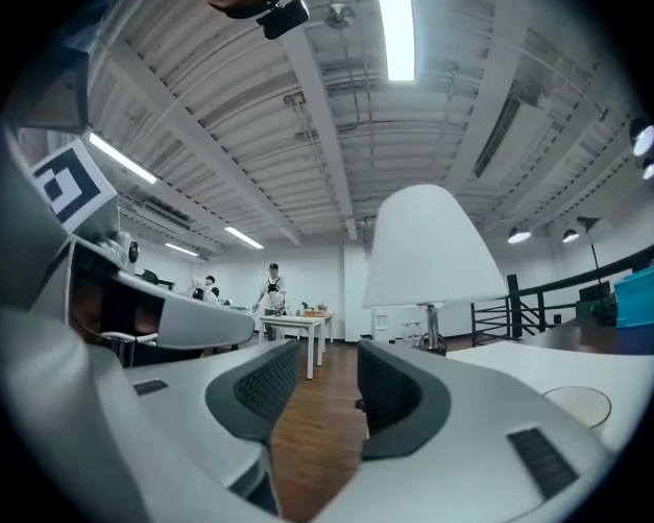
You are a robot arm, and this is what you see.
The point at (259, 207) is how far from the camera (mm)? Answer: approx. 2676 mm
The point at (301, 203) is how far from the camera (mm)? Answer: approx. 3056 mm
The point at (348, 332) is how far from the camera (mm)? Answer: approx. 3384 mm
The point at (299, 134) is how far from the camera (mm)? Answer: approx. 1640 mm
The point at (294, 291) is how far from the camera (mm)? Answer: approx. 4078 mm
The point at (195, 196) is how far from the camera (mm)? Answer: approx. 2567 mm
